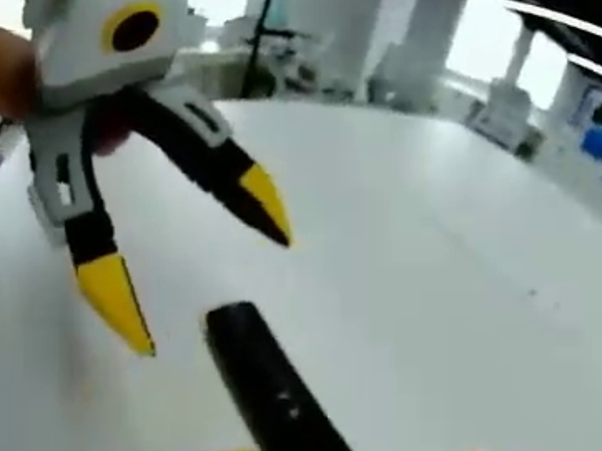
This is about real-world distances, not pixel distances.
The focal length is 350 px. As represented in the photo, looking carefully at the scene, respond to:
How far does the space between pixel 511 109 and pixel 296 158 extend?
8.073 ft

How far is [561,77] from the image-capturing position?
139.87 inches

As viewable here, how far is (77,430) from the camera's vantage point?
0.159 metres

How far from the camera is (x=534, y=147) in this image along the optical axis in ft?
6.648

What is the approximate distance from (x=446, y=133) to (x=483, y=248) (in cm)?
57.8

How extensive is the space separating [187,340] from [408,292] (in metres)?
0.200

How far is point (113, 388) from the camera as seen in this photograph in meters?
0.189

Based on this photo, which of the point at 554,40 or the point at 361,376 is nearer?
the point at 361,376

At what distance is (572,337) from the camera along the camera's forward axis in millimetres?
290

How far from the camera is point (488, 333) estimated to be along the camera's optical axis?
0.279m

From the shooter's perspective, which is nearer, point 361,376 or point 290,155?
point 361,376

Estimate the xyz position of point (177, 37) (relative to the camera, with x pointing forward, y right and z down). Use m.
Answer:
(0.163, -0.069, -0.102)

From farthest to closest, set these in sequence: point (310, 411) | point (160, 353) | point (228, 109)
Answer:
1. point (228, 109)
2. point (160, 353)
3. point (310, 411)

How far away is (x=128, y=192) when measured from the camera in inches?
15.25

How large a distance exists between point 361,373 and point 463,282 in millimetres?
173

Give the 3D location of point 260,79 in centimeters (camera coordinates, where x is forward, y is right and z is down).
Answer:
(212.8, -28.3, -94.4)

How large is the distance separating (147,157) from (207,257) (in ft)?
0.806

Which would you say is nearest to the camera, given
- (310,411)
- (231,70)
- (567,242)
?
(310,411)

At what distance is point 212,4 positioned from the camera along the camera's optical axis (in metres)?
3.060

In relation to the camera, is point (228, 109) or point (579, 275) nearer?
point (579, 275)

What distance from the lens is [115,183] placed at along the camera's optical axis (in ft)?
1.313

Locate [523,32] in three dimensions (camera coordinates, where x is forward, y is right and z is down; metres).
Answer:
(3.464, 2.716, -2.706)

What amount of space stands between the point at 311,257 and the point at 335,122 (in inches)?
18.78
